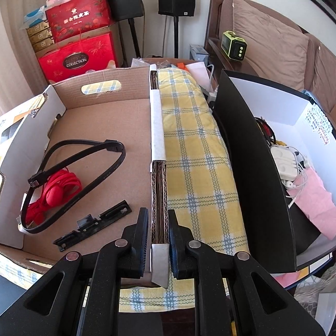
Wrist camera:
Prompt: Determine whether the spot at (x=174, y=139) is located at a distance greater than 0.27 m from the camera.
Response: no

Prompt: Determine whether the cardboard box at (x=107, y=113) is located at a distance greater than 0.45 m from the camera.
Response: no

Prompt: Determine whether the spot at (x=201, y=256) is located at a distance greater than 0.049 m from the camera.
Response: yes

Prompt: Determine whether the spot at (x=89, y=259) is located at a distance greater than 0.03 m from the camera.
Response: yes

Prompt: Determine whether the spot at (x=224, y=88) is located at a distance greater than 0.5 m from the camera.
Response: no

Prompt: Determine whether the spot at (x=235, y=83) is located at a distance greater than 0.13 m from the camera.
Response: yes

